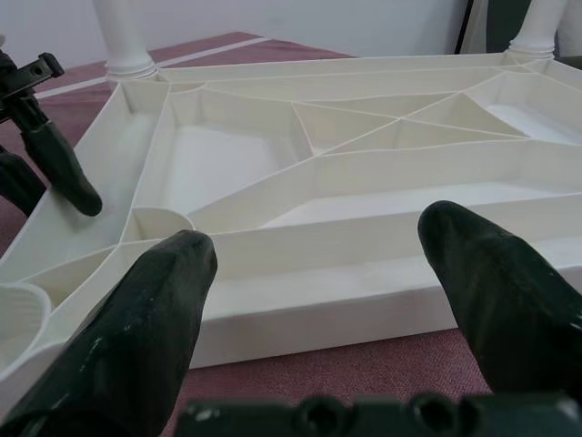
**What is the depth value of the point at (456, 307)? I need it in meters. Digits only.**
0.088

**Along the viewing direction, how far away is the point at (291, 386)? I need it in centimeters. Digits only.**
13.4

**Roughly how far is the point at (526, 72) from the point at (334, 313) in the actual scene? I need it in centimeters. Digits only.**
33.9

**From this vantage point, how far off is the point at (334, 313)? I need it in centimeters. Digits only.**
13.2

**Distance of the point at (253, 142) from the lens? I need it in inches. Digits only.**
10.9

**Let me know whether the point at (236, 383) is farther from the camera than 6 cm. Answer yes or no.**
yes

